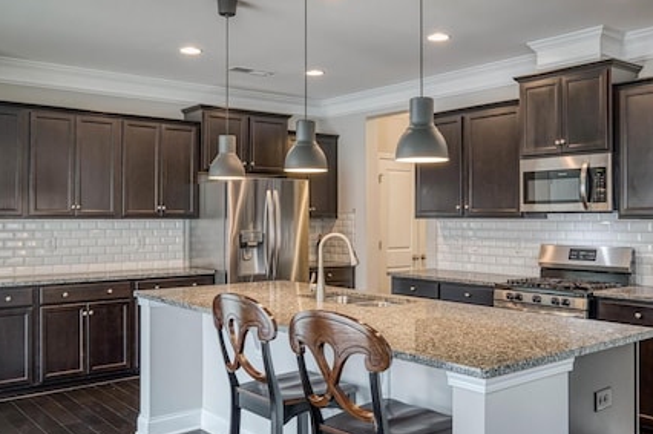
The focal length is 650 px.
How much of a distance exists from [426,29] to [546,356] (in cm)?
287

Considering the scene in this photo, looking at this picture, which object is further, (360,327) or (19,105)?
(19,105)

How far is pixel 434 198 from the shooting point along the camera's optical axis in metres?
5.76

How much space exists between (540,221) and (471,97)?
1.29 meters

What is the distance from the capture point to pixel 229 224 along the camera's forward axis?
5815 millimetres

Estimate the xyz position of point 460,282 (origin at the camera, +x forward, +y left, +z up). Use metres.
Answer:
(5.08, -1.06, -0.52)

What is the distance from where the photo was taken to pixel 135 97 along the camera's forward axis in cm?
617

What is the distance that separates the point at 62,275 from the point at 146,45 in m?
2.07

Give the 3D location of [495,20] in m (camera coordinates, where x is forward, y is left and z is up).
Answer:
(4.17, -1.10, 1.28)

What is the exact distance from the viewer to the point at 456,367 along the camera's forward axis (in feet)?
6.58

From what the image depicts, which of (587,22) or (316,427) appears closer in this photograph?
(316,427)

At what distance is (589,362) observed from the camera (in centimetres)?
239

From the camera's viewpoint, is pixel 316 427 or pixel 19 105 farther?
pixel 19 105

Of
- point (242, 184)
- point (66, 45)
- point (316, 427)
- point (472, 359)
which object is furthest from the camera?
point (242, 184)

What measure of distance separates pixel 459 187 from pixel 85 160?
3204 mm

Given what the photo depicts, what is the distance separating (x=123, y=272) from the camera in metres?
5.84

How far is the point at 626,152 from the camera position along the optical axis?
14.0ft

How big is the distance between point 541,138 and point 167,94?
11.6ft

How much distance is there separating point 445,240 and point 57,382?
3.53 m

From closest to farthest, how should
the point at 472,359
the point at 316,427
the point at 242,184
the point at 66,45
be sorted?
the point at 472,359, the point at 316,427, the point at 66,45, the point at 242,184

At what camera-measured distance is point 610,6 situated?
3887 millimetres

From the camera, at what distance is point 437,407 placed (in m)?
2.65

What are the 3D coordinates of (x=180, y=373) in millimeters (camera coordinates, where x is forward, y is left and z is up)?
(4145, 919, -986)
